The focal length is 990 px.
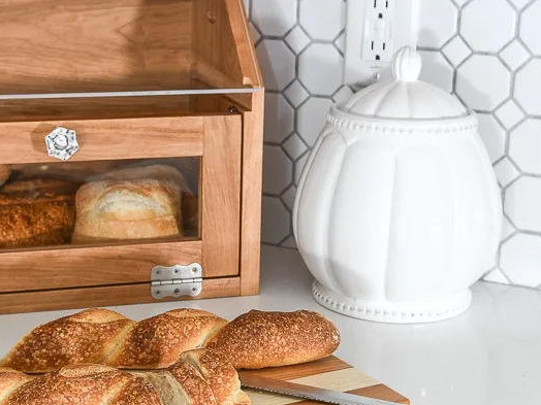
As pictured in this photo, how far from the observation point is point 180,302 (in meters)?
1.23

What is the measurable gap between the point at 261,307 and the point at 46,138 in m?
0.34

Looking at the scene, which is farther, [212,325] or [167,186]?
[167,186]

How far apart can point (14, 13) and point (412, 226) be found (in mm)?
643

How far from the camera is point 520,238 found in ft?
4.33

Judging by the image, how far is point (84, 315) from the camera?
3.17 feet

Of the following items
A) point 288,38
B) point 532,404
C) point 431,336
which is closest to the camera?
point 532,404

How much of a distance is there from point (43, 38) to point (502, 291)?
721mm

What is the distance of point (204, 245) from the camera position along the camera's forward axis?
4.03 feet

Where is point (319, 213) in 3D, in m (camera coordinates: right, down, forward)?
(0.06, 0.01, 1.18)

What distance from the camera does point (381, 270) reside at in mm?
1157

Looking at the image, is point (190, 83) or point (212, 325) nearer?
point (212, 325)

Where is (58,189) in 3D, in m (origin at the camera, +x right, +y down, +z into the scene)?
(-0.26, -0.02, 1.18)

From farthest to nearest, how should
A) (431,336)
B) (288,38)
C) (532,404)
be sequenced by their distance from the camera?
(288,38) > (431,336) > (532,404)

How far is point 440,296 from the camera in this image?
1187 millimetres

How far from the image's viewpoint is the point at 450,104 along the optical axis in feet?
3.87

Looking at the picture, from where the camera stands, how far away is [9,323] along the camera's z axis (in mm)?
1139

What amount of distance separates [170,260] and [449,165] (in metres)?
0.35

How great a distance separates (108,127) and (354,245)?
0.32 meters

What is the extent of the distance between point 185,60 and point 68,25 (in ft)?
0.57

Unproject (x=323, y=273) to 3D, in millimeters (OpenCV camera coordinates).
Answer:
(65, 87, 1206)

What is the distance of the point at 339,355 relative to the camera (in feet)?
3.54
